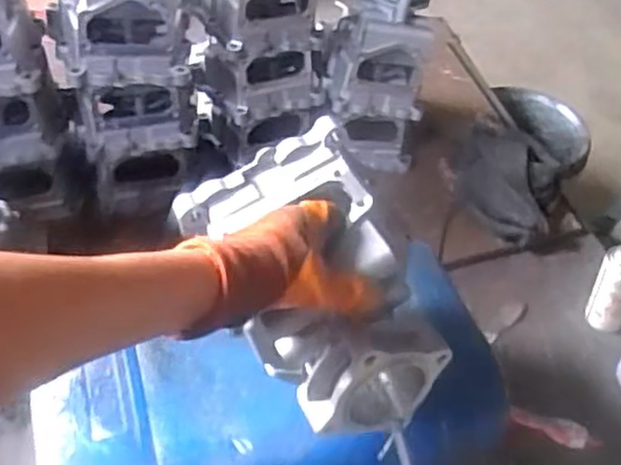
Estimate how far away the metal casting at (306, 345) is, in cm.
57.7
